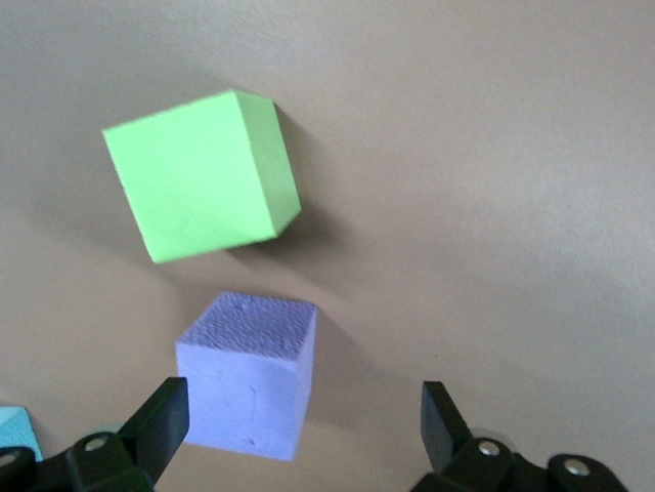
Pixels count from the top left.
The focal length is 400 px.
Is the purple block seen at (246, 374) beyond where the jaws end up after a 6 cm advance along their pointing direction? no
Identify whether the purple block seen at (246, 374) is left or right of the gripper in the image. Left.
